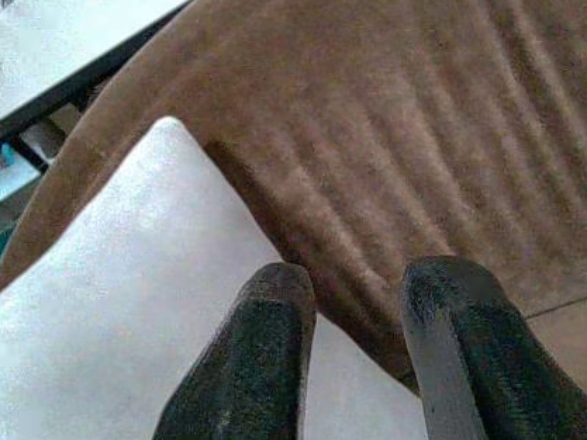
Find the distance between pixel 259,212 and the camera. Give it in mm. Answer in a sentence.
Pixel 259,212 sits about 464 mm away.
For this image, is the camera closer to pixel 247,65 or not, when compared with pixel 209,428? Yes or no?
No.
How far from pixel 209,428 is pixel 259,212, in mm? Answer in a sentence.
They're about 405 mm apart.
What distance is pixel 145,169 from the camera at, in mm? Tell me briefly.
About 369 mm from the camera.
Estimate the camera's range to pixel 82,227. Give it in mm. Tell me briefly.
About 346 mm.
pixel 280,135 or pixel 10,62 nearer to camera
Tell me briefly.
Pixel 280,135.
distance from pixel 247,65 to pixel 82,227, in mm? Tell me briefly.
Somewhere around 176 mm.
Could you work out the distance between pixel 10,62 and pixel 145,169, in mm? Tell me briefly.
Looks like 387 mm.
